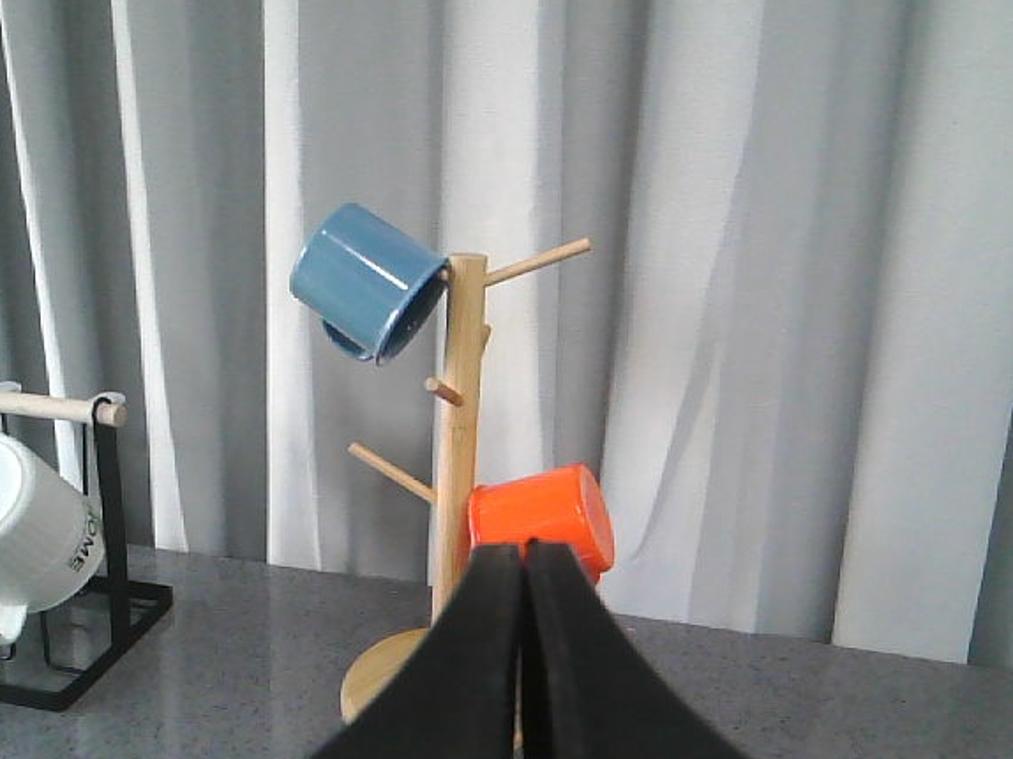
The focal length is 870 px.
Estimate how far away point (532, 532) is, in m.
0.495
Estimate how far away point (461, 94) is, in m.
0.598
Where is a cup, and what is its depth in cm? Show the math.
Position in the image: (366, 276)
Endpoints: (306, 245), (422, 322)
Apparent span = √((422 - 306)² + (322 - 245)²) = 139 px
Actual span ≈ 7.9 cm
Distance = focal length · actual span / apparent span = 870 · 7.9 / 139 = 49.4 cm
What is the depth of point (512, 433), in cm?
63.9
